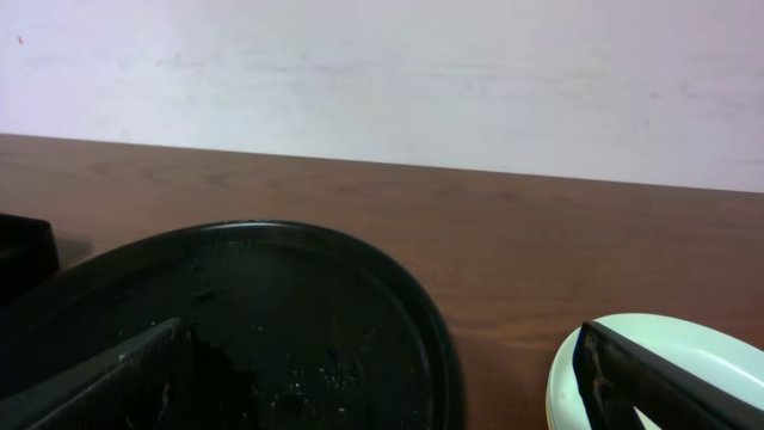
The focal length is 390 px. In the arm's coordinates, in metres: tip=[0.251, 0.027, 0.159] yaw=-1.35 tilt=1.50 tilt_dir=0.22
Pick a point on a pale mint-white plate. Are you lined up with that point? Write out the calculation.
Pale mint-white plate: pixel (718, 357)
Going straight down, the gripper lands: below the image
Offset right in the image ≈ 0.242 m
Offset up in the image ≈ 0.131 m
Image right, in the arm's axes = (cos(yaw), sin(yaw)) = (cos(-1.35), sin(-1.35)) = (0.219, -0.976)
Image up, in the arm's axes = (-sin(yaw), cos(yaw)) = (0.976, 0.219)
Move = offset right × image right + offset up × image up = 0.242 × (0.219, -0.976) + 0.131 × (0.976, 0.219) = (0.181, -0.208) m
Goal = tip + move = (0.251, 0.027) + (0.181, -0.208) = (0.432, -0.181) m
Length of the move = √(0.181² + (-0.208)²) = 0.276 m
Lined up (within 0.02 m)? 0.276 ≥ 0.02, so no
